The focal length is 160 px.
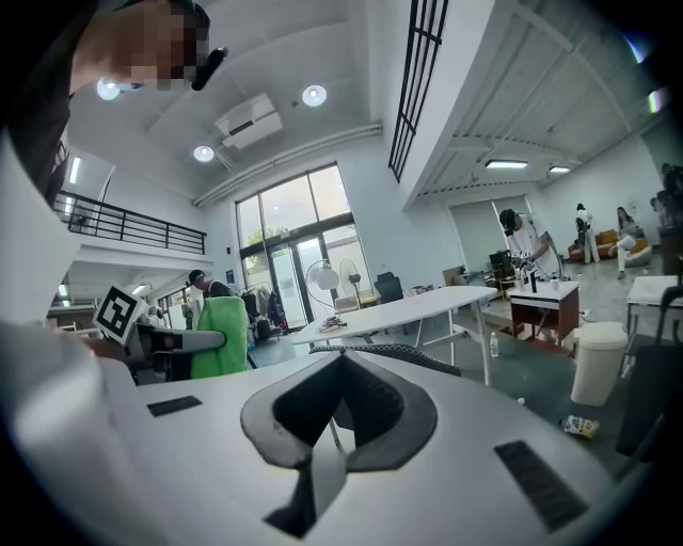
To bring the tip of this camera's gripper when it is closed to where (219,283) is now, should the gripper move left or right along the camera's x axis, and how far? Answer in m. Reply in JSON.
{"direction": "left", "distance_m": 1.469}

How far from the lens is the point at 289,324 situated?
4.08m

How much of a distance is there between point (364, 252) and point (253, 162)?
158.21 inches

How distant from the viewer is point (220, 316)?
0.704 ft

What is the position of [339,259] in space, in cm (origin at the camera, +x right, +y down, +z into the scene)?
(-8.6, -31.2, 404.2)

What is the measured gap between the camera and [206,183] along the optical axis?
3.91 metres

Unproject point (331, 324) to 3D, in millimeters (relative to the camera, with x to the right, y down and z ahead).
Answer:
(-68, 302, 897)

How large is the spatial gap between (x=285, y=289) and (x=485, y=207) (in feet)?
19.58

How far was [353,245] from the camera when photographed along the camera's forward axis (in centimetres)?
398.5

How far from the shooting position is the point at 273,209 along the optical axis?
429.3cm

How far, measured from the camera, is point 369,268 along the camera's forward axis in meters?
3.65

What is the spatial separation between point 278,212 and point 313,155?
1.90 meters

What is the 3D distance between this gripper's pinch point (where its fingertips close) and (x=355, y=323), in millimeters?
819

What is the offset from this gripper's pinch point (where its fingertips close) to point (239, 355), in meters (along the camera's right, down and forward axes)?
(-0.153, 0.076, 0.101)

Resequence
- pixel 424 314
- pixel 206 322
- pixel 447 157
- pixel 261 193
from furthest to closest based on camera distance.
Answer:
pixel 261 193
pixel 447 157
pixel 424 314
pixel 206 322

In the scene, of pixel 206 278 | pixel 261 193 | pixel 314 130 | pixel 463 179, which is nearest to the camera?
pixel 206 278

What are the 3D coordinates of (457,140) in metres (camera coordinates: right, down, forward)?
(1.619, -1.878, 1.625)

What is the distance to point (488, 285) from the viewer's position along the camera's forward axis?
3.12 meters

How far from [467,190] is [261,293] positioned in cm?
597.8

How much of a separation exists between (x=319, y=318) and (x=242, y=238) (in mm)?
3309

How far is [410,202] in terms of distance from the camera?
3189 millimetres

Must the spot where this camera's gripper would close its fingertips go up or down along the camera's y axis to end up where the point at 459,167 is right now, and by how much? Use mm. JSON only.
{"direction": "up", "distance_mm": 2106}

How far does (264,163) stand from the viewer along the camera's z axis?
11.839 feet

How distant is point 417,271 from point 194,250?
6.12 metres

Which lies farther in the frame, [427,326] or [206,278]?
[427,326]

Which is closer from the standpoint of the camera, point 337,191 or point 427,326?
point 427,326

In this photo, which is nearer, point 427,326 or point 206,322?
point 206,322
